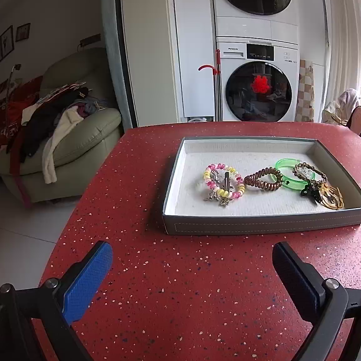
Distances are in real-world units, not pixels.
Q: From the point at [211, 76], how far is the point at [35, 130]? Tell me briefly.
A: Roughly 117.8 cm in a straight line.
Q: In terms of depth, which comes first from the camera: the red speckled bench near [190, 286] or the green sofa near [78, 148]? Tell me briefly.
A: It's the red speckled bench.
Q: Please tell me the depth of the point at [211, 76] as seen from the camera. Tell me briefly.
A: Depth: 120.1 cm.
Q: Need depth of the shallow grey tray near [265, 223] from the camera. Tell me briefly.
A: Roughly 19.7 cm.
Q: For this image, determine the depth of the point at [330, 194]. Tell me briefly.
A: The depth is 23.4 cm.
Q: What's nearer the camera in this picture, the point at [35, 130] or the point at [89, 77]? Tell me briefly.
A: The point at [35, 130] sits closer.
